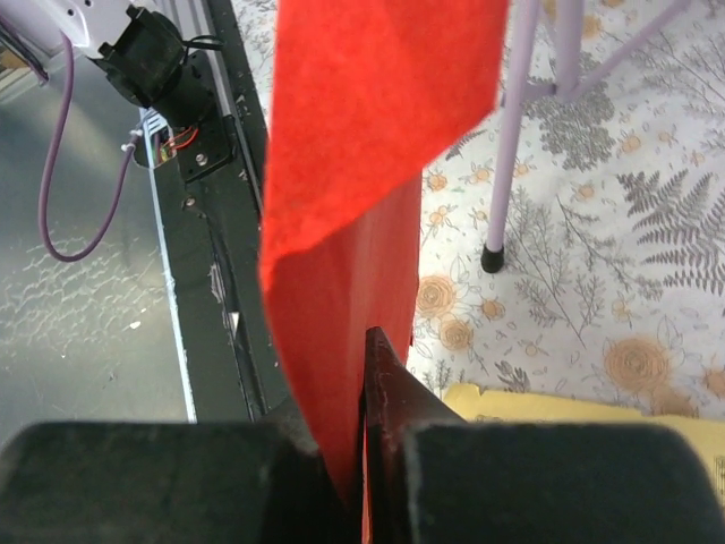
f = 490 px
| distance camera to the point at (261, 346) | 491 mm |
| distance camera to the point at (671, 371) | 362 mm |
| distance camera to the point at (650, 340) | 374 mm |
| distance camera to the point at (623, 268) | 398 mm |
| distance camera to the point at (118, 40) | 491 mm |
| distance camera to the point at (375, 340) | 128 mm |
